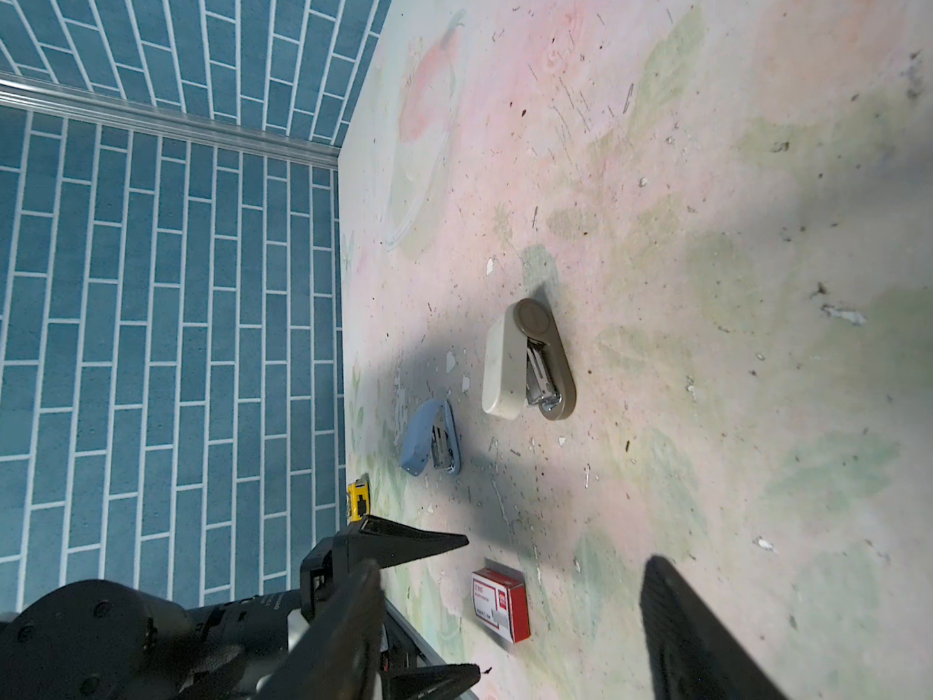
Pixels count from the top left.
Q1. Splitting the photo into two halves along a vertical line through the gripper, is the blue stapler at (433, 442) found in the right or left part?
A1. left

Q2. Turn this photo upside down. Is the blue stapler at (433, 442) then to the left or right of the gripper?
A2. right

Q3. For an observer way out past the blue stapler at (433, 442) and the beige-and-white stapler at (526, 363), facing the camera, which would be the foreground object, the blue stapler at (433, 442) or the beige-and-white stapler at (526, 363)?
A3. the blue stapler

